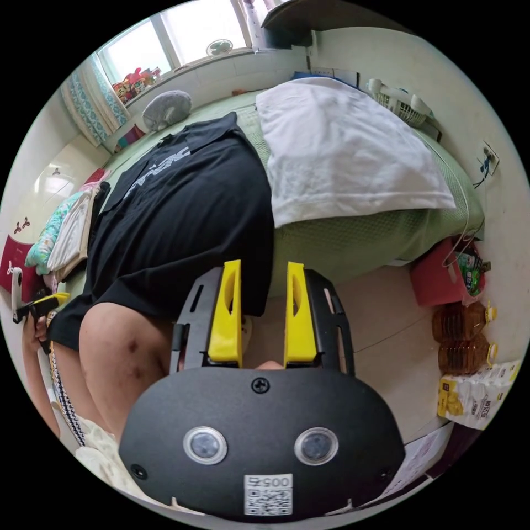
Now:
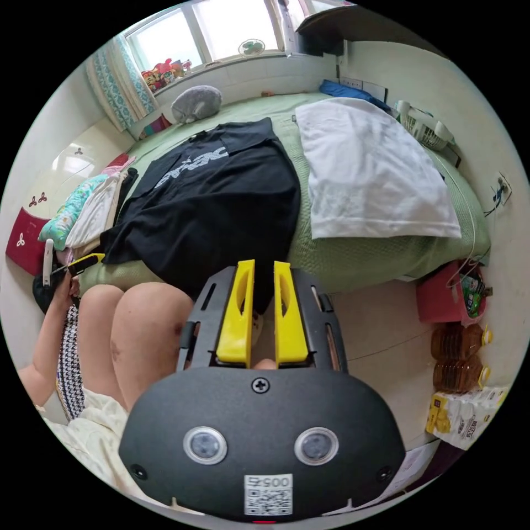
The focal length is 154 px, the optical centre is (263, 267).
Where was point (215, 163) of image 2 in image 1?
[177, 164]
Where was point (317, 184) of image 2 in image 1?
[274, 163]
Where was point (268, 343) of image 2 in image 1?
[261, 345]
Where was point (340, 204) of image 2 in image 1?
[303, 180]
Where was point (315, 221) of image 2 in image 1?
[276, 206]
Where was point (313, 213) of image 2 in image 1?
[274, 197]
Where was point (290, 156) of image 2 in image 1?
[252, 143]
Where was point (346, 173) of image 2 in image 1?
[307, 145]
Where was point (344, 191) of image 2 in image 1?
[306, 164]
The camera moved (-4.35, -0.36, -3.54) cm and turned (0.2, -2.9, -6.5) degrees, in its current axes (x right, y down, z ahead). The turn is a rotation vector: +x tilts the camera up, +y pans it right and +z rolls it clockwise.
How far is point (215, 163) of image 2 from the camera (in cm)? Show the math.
Match in image 1: (177, 164)
Lens distortion: too large to triangulate
Depth by eye ≈ 35.8 cm
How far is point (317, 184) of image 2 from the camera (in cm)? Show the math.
Match in image 1: (274, 163)
Lens distortion: too large to triangulate
Depth by eye ≈ 20.8 cm
